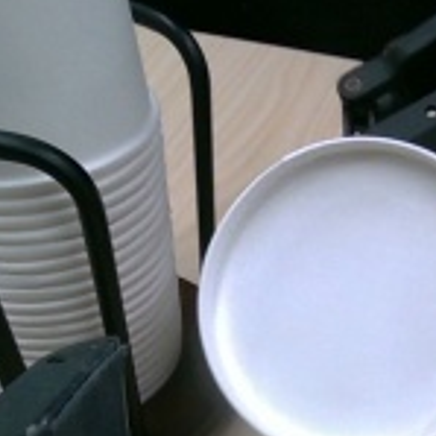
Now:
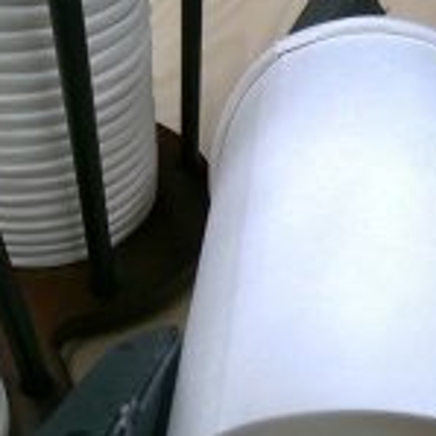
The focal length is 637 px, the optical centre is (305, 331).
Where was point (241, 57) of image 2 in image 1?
[256, 205]
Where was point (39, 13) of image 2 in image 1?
[78, 244]
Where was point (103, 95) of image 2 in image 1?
[132, 289]
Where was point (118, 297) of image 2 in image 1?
out of view
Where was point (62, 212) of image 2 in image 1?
hidden
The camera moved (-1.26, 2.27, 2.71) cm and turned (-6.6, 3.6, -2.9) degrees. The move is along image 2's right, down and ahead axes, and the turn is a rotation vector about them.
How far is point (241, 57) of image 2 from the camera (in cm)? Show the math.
Match in image 1: (256, 205)
Lens distortion: small
Corrected for the turn = (256, 205) rotated by (6.6, -3.6, 2.9) degrees = (222, 122)
Parallax in y = 122 - 57 = 65 px
Pixels from centre = 122 - 331 = -209 px
Depth = (focal length · move down - pixels from centre · move ahead) / parallax = (637 · 2.27 - (-209) · 2.71) / 65 = (1445.99 - (-566.39)) / 65 = 2012.38 / 65 = 31.0 cm
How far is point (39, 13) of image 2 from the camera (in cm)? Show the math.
Match in image 1: (78, 244)
Lens distortion: small
Corrected for the turn = (78, 244) rotated by (6.6, -3.6, 2.9) degrees = (32, 151)
Parallax in y = 151 - 13 = 138 px
Pixels from centre = 151 - 331 = -180 px
Depth = (focal length · move down - pixels from centre · move ahead) / parallax = (637 · 2.27 - (-180) · 2.71) / 138 = (1445.99 - (-487.8)) / 138 = 1933.79 / 138 = 14.0 cm
